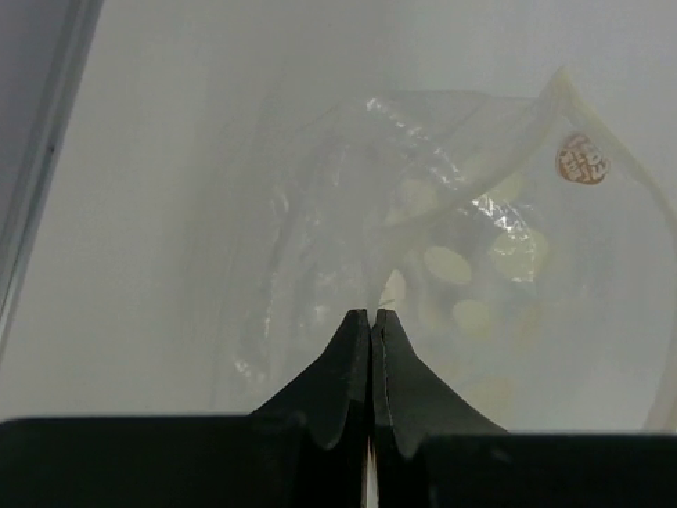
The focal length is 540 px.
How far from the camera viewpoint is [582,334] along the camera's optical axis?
13.25 inches

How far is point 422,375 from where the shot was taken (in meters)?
0.097

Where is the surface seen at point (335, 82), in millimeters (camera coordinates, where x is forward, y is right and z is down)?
(413, -2, -131)

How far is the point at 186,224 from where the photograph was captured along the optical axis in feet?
1.388

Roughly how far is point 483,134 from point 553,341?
0.149 meters

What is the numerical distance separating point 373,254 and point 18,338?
0.974ft

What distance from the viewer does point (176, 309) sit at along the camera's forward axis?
0.412m

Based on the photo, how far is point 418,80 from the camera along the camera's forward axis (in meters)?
0.396

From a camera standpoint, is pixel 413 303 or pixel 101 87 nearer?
pixel 413 303

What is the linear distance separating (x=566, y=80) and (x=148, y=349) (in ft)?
1.185

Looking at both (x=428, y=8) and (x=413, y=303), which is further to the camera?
(x=428, y=8)

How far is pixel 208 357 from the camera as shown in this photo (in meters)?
0.399

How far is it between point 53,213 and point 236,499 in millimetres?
485

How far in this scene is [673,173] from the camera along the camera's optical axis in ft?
1.121

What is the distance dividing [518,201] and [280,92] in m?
0.200

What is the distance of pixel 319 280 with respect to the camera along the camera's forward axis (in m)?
0.383

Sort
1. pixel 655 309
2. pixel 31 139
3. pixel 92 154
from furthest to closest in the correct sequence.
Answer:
1. pixel 31 139
2. pixel 92 154
3. pixel 655 309

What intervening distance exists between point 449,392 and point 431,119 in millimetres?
327

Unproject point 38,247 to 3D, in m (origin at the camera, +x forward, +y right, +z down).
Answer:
(0.455, -0.246, -0.006)

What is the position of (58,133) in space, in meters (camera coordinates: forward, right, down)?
(0.473, -0.239, -0.103)

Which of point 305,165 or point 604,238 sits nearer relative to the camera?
point 604,238

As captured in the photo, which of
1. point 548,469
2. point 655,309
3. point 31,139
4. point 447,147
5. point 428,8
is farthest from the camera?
point 31,139

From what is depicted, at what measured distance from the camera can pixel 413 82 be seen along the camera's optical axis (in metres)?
0.397
